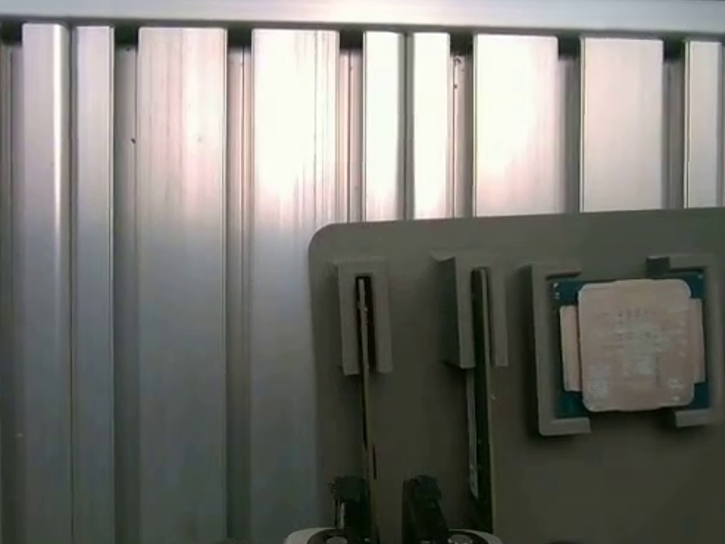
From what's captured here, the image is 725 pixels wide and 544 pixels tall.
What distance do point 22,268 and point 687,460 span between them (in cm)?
24.6

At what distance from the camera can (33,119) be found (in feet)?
0.668

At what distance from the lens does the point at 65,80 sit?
0.676ft

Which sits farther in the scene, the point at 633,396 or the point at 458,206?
the point at 458,206

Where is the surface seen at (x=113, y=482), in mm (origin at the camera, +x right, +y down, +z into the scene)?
(-88, 75, 197)

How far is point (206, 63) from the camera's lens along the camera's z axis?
210 mm

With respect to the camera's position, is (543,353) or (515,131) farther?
(515,131)

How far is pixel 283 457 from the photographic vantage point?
20.0 cm

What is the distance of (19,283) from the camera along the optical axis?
200 millimetres

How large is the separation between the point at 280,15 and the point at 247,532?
0.186 m

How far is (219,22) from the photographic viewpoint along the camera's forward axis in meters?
0.211

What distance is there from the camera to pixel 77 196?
203mm

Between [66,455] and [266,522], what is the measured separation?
0.075 metres

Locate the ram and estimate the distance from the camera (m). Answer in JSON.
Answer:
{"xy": [362, 375], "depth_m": 0.181}

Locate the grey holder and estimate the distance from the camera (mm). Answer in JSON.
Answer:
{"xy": [640, 522], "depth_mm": 202}

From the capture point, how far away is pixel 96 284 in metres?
0.202

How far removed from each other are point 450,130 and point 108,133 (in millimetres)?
123

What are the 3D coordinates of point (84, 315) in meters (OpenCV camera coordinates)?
(-0.098, 0.015, 0.201)
